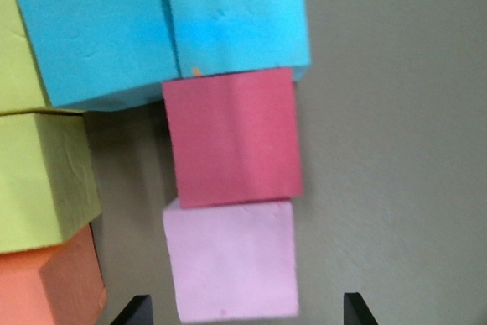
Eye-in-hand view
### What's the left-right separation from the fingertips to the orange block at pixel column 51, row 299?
Left: 0.101 m.

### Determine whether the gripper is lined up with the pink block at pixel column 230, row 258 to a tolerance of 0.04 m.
Yes.

